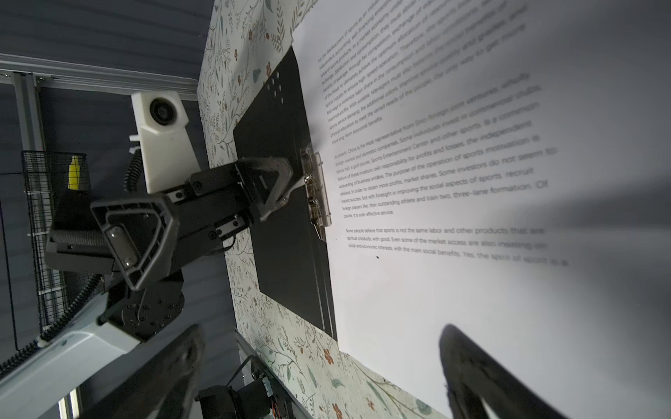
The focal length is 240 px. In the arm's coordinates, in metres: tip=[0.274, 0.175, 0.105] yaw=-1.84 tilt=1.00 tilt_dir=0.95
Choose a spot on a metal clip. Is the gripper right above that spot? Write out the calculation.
Metal clip: at (318, 196)
Going straight down, the gripper lands at: (445, 272)
Gap right in the picture ~ -0.140 m
Gap up in the picture ~ 0.029 m
Picture right, in the arm's axes = (cos(yaw), sin(yaw)) = (cos(-1.84), sin(-1.84)) = (-0.266, -0.964)
Picture up, in the arm's axes = (-sin(yaw), cos(yaw)) = (0.964, -0.266)
Move = gap right * picture right + gap up * picture up = -0.140 * (-0.266, -0.964) + 0.029 * (0.964, -0.266) = (0.065, 0.127) m
New position = tip + move = (0.274, 0.175) + (0.065, 0.127) = (0.339, 0.302) m
Distance to move = sqrt(0.065**2 + 0.127**2) = 0.143 m
Lined up (within 0.02 m)? 0.143 >= 0.02, so no
